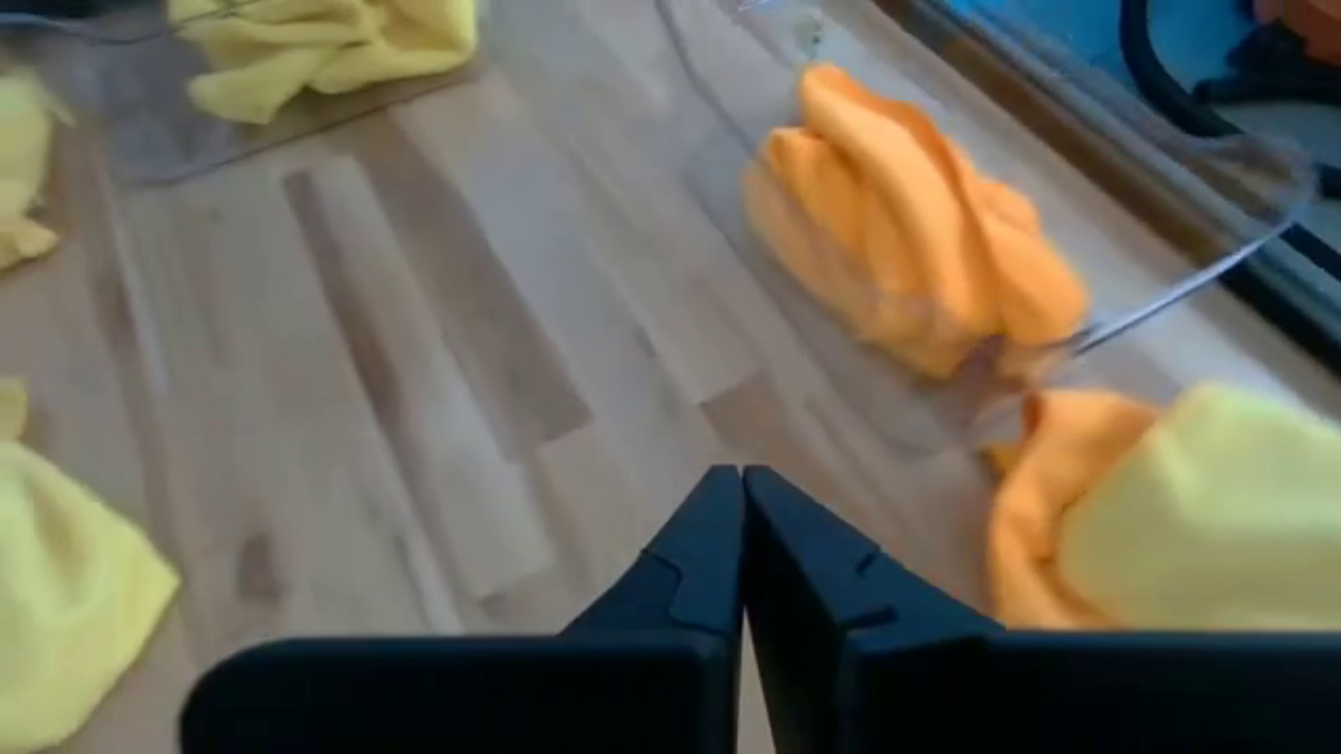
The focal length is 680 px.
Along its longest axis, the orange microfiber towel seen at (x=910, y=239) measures 16.2 cm.
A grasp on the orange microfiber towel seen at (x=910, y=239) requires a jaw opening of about 9.6 cm.
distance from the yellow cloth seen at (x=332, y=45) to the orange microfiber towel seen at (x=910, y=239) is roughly 35.1 cm
